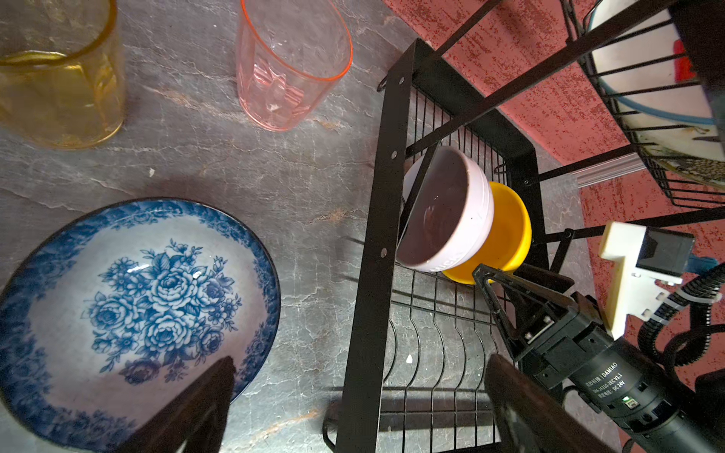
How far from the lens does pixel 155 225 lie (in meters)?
0.157

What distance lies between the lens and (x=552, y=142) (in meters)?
0.660

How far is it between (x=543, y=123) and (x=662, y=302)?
0.541m

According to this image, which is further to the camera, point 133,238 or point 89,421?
point 133,238

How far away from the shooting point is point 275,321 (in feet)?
0.535

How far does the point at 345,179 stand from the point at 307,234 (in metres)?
0.077

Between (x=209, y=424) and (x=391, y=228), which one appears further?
(x=391, y=228)

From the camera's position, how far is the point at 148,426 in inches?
2.51

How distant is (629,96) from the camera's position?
0.554 feet

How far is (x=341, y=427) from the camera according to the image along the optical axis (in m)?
0.195

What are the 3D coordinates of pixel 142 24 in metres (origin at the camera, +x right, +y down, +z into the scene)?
(-0.178, -0.154, 0.209)

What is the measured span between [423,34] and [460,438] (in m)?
0.580

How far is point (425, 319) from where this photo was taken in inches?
12.04

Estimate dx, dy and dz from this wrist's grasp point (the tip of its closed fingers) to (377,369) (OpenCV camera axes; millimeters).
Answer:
(13, 45, 87)

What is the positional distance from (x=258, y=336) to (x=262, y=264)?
0.044m

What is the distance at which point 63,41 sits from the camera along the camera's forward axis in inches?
6.97

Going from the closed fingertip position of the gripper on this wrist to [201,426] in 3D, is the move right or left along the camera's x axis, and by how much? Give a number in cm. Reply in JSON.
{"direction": "left", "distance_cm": 4.8}

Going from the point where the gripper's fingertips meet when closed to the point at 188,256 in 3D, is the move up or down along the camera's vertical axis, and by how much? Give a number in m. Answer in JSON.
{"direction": "up", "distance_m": 0.030}

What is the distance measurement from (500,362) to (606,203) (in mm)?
896

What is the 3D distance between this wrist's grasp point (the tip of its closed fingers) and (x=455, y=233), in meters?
0.136

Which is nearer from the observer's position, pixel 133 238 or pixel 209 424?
pixel 209 424

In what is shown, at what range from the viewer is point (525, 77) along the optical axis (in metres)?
0.155

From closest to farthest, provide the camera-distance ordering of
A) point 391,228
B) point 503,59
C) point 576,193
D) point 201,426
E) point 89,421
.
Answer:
1. point 201,426
2. point 89,421
3. point 391,228
4. point 503,59
5. point 576,193

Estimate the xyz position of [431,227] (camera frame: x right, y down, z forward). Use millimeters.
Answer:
(75, 2, 267)

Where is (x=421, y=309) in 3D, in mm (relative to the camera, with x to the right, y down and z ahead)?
(72, 92, 298)

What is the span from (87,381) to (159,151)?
0.477 ft

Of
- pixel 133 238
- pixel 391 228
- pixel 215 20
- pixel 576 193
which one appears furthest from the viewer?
pixel 576 193
